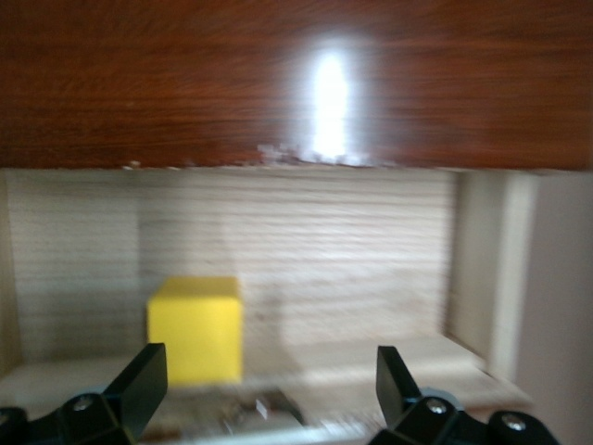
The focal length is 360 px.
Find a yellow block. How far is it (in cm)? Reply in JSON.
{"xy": [196, 311], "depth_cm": 19.4}
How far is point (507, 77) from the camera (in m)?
0.168
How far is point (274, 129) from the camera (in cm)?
15.1
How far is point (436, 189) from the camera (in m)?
0.263
